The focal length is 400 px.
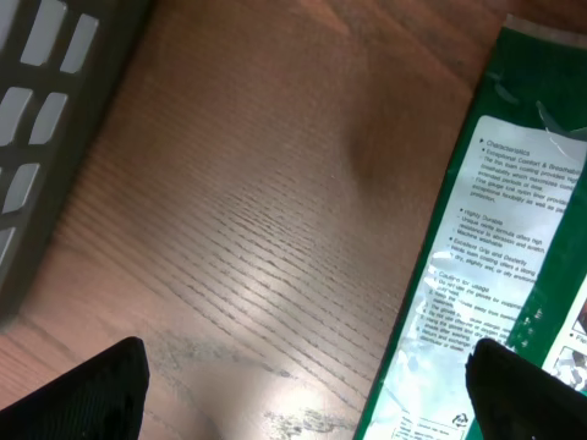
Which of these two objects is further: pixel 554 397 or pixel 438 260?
pixel 438 260

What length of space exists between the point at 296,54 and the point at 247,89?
32mm

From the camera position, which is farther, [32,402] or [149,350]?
[149,350]

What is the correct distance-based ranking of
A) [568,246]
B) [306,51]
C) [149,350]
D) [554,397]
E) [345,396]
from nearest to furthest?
[554,397], [568,246], [306,51], [345,396], [149,350]

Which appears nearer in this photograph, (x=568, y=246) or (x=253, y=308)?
(x=568, y=246)

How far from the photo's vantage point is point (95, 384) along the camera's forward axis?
77 mm

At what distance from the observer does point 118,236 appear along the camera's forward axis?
0.244 meters

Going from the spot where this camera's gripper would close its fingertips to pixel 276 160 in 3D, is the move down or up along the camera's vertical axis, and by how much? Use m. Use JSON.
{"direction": "up", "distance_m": 0.066}

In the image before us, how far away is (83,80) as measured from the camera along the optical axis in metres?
0.188

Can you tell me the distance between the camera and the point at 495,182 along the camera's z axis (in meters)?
0.189

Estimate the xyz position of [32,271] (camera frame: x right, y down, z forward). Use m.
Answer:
(-0.164, 0.033, 0.252)

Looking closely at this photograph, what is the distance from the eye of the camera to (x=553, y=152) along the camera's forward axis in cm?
18.1

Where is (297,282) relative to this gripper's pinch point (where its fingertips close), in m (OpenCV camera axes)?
(0.001, 0.002, 0.130)

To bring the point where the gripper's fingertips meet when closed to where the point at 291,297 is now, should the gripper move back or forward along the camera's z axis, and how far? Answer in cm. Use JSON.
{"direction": "forward", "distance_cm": 13.2}

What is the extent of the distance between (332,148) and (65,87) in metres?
0.128

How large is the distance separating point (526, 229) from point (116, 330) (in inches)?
9.56

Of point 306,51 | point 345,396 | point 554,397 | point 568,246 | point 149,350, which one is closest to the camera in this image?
point 554,397

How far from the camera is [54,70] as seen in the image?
6.55 inches

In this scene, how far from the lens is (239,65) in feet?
0.702

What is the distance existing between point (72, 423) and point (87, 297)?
20.7 cm

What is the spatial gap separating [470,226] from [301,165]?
92mm

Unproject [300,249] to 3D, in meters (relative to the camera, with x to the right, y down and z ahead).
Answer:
(0.004, 0.017, 0.222)

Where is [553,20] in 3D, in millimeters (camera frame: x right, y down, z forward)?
(123, -95, 183)

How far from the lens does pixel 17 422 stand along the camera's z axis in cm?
5.9

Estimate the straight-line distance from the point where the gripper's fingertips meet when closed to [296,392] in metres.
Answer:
0.157

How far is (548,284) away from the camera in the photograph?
185 millimetres

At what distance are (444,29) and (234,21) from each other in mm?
108
